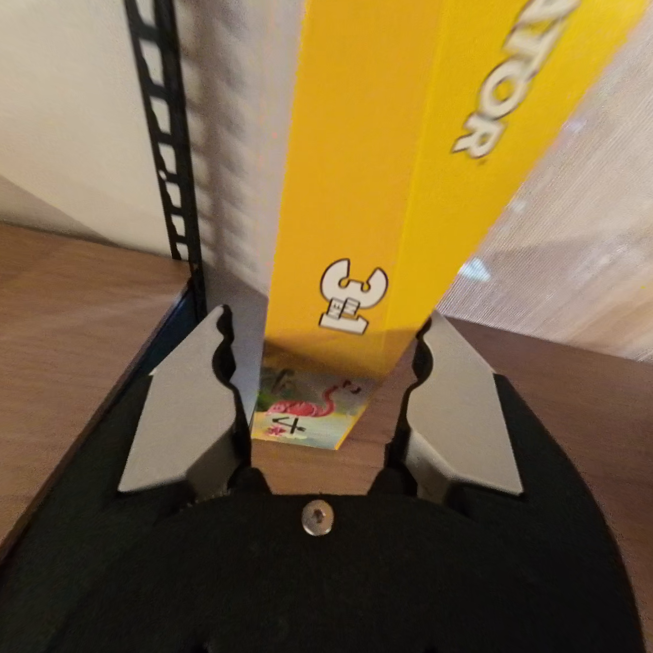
**Can you see whether the surface at <221, 189> or the surface at <404, 239> is farther from the camera? Answer in a sentence.**
That would be the surface at <221, 189>.

**Depth of the surface at <637, 319> from the viewer (mm)? Tell me briefly.**
340 mm or so.

**the surface at <181, 561> vs the surface at <353, 169>, which is further away
Answer in a sentence.**
It's the surface at <353, 169>.

**Which is further off, the surface at <361, 260> or the surface at <532, 517>? Tell me briefly.**
The surface at <361, 260>, I'd say.

